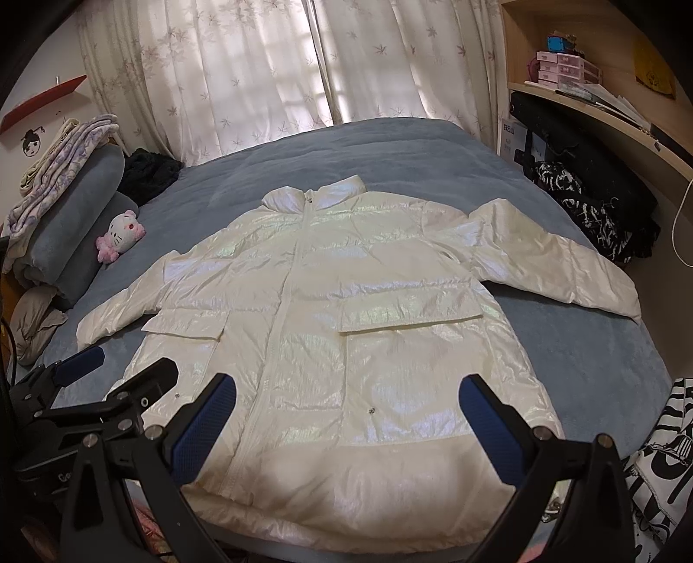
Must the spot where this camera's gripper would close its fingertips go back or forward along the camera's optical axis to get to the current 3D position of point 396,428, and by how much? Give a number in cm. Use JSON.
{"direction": "forward", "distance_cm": 9.7}

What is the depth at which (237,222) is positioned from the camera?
55.1 cm

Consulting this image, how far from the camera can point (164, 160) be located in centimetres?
112.3

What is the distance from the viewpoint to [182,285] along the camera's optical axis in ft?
1.430

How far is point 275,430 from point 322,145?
1014mm

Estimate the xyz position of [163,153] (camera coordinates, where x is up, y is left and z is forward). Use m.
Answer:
(0.893, 1.138, 1.155)

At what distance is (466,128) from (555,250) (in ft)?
3.378

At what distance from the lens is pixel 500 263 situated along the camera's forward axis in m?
0.335

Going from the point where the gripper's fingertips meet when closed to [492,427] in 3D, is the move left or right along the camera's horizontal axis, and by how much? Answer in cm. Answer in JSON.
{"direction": "right", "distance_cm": 4.9}

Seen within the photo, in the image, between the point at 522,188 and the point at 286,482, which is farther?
the point at 522,188

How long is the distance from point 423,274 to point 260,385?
26.3 cm

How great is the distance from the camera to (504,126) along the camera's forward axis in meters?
0.973

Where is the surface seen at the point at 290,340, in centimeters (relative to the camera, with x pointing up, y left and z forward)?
(-5.4, 7.4, 33.4)

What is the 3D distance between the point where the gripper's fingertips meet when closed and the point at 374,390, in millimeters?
152

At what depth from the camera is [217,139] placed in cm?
119.0

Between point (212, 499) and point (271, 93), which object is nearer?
point (212, 499)

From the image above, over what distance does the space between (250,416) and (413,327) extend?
21.7 centimetres

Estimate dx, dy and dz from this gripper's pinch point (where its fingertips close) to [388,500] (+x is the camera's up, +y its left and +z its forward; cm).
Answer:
(-13.1, -3.3, 4.1)

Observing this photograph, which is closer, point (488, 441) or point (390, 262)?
point (488, 441)

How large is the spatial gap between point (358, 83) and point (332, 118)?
247 millimetres

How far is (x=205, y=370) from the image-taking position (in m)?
0.313

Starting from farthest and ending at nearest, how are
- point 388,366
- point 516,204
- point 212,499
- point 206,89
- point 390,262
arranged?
point 206,89 > point 516,204 > point 390,262 > point 388,366 > point 212,499

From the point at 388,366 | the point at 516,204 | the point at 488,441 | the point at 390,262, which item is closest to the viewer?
the point at 488,441

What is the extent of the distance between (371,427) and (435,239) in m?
0.308

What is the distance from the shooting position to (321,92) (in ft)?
3.489

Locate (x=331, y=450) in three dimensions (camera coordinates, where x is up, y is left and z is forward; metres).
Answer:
(-0.142, 0.015, 0.218)

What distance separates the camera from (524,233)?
0.368 meters
